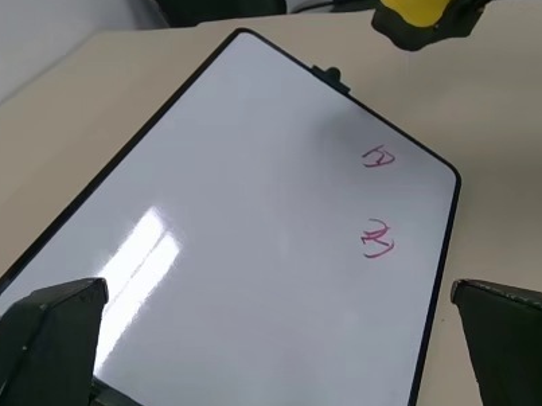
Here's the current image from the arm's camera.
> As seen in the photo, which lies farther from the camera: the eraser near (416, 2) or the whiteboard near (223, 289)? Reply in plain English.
When the eraser near (416, 2) and the whiteboard near (223, 289) are compared by camera distance, the farther is the eraser.
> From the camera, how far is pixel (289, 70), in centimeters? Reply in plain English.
The distance between the lens and pixel (289, 70) is 40 cm.
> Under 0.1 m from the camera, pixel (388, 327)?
No.
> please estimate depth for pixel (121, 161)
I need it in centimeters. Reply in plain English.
Measured from the camera, pixel (121, 161) is 29 cm away.
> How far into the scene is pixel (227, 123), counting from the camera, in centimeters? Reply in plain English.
Measured from the camera, pixel (227, 123) is 34 cm away.
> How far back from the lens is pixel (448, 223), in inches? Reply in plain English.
From the viewpoint of this photo, pixel (448, 223) is 15 in away.
